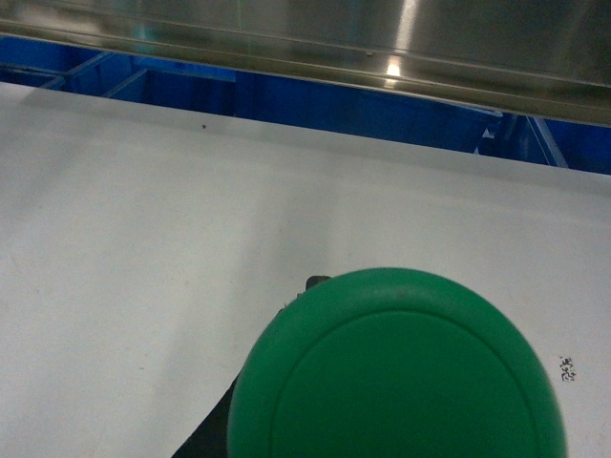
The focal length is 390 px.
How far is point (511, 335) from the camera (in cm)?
6.9
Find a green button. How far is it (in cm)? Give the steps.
Position in the image: (396, 373)
Edge pixels: (245, 363), (540, 363)
Size in the image = 540 − 245 = 295 px
True size ≈ 5.4 cm
Distance from the camera = focal length × true size ÷ size in the image = 390 × 5.4 ÷ 295 = 7.1 cm
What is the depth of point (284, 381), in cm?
6.6
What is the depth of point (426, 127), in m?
0.718
